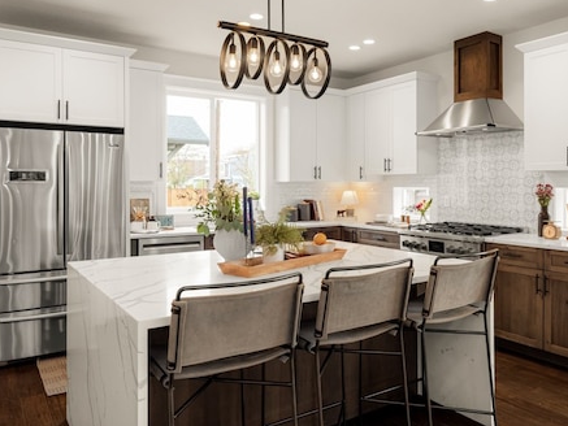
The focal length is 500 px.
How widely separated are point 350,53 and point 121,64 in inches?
92.8

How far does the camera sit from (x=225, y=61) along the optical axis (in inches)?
111

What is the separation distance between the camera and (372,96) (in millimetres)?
5760

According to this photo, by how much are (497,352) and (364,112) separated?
3080mm

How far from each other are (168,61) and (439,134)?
2.90m

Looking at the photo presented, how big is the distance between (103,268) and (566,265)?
10.1 ft

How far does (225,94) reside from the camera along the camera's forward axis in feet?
18.7

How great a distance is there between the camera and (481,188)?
15.8 ft

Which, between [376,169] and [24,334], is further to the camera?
[376,169]

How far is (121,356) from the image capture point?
191 centimetres

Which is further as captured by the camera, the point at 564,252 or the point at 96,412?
the point at 564,252

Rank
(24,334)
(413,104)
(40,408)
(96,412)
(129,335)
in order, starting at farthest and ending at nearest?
(413,104) → (24,334) → (40,408) → (96,412) → (129,335)

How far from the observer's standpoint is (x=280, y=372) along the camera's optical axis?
259 centimetres

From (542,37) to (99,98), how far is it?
12.7 ft

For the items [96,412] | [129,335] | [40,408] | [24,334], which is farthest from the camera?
[24,334]

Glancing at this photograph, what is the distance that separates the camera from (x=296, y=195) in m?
6.16

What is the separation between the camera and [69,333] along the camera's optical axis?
2.93 m

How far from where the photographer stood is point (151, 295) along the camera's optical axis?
2.07m

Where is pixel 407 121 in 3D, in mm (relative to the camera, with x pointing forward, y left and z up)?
(5288, -1332, 988)

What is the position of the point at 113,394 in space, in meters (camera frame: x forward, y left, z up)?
(2.02, 0.65, -0.70)

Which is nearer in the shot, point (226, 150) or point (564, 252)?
point (564, 252)

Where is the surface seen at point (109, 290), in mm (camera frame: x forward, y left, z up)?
(2174, 724, -321)

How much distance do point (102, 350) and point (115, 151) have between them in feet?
8.19
